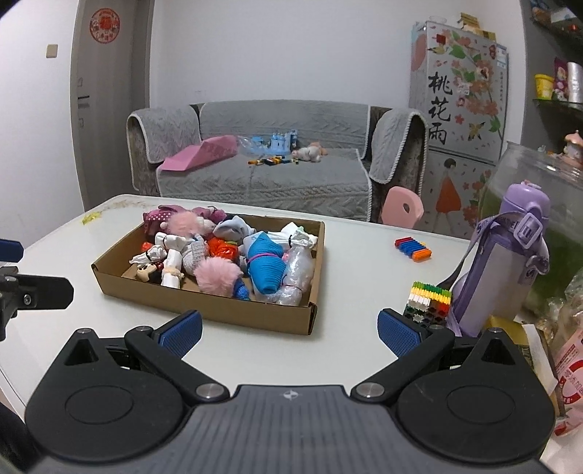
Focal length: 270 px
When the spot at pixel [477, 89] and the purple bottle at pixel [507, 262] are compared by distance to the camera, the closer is the purple bottle at pixel [507, 262].
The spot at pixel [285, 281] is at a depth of 328mm.
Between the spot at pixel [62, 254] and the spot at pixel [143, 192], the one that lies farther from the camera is the spot at pixel [143, 192].
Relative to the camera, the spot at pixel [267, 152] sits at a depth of 1529mm.
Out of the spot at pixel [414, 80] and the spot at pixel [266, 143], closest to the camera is the spot at pixel [414, 80].
